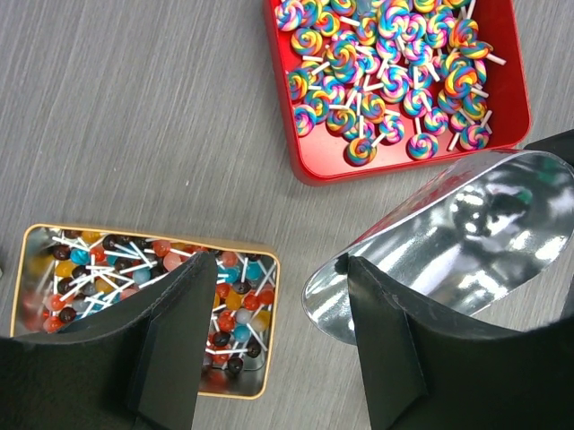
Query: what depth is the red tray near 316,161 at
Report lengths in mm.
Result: Roughly 311mm.
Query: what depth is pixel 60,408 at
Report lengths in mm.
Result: Roughly 52mm.
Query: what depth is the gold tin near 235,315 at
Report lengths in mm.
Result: Roughly 303mm.
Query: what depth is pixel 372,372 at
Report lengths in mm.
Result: Roughly 105mm.
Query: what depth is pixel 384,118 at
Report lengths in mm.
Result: Roughly 308mm.
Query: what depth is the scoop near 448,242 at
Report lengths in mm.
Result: Roughly 161mm.
